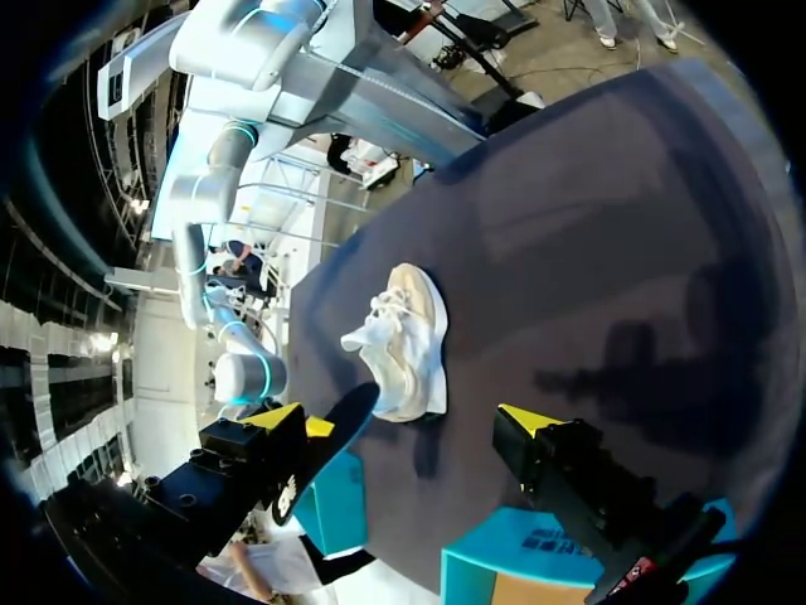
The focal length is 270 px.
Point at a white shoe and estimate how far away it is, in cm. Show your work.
Position in the image: (398, 339)
Edges: (341, 341), (441, 343)
Size in pixels = √((441 - 341)² + (343 - 341)²) = 100 px
Physical size ≈ 16.5 cm
Depth = focal length × physical size / size in pixels = 270 × 16.5 / 100 = 44.5 cm
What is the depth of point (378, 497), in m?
0.54
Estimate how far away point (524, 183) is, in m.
0.36
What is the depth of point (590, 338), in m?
0.27
